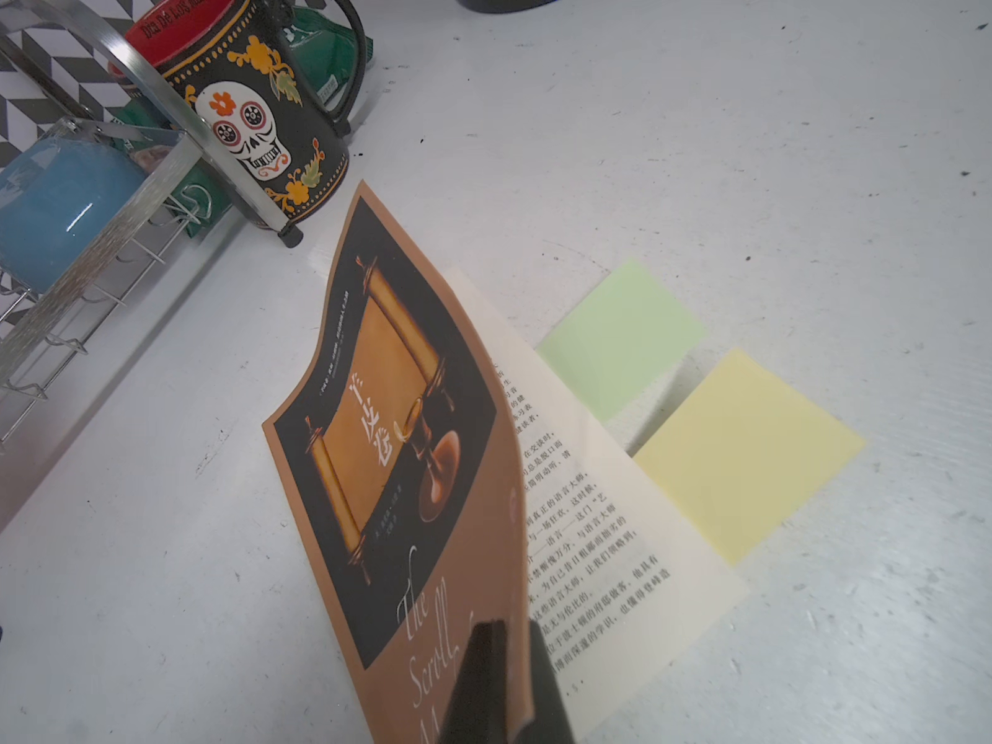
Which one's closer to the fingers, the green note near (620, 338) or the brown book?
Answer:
the brown book
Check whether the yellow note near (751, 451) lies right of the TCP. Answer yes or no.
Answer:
yes
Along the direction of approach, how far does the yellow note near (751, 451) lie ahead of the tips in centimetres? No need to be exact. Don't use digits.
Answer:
eight centimetres
